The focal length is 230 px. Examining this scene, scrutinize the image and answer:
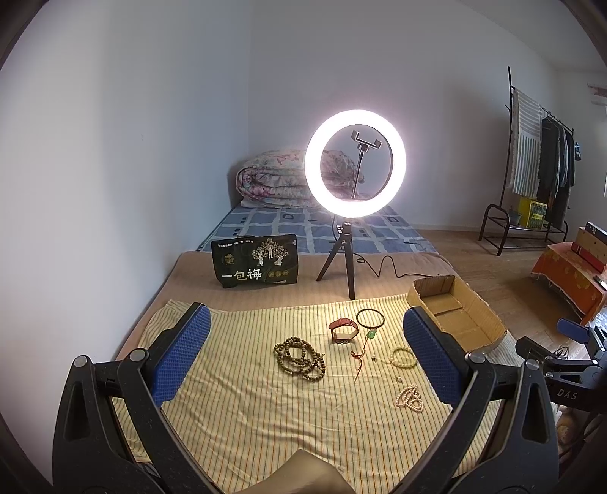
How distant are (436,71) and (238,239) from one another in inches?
80.86

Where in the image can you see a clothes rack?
(539, 159)

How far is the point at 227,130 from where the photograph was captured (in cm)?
116.2

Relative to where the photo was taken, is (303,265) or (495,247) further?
(495,247)

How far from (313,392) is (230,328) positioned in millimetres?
240

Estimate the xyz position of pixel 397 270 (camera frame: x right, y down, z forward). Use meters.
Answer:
(0.312, 0.103, 0.735)

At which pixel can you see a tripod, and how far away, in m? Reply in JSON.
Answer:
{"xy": [349, 253], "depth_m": 0.608}

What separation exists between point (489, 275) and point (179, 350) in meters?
1.785

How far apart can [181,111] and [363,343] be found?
2.905 ft

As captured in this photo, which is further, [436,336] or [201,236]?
[201,236]

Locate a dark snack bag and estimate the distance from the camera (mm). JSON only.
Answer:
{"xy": [255, 261], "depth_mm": 622}

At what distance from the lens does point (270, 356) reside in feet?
1.406

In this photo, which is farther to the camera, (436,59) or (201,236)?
(436,59)

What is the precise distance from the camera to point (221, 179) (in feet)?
3.751

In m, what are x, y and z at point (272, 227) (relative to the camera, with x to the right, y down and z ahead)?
(-0.151, -0.058, 1.092)

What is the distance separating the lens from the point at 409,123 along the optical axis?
5.215ft

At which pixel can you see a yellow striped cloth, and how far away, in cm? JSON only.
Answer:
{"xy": [247, 410], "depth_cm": 31.3}

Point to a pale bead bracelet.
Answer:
[403,357]

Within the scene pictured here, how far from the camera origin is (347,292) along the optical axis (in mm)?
638

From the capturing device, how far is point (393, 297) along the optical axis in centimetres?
60.4

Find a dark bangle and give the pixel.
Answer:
[370,318]

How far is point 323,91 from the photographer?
1498 millimetres

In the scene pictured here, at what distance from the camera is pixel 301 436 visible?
0.894 feet
